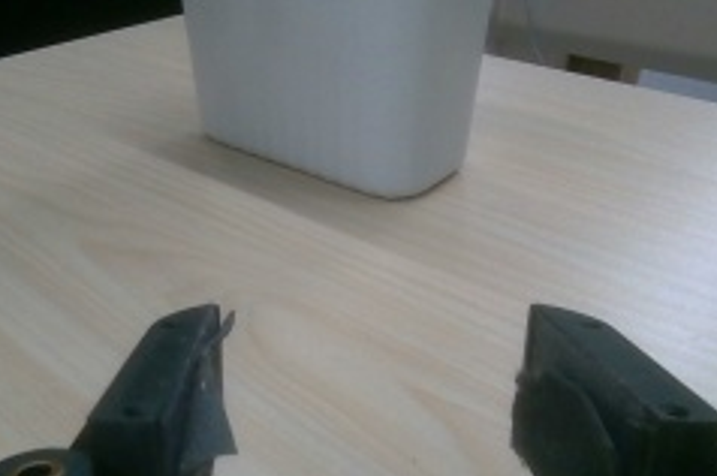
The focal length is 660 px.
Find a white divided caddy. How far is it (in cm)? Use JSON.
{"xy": [338, 31], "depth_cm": 26.6}
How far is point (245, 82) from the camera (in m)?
0.32
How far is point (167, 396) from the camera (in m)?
0.07
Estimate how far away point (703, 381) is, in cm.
20.7
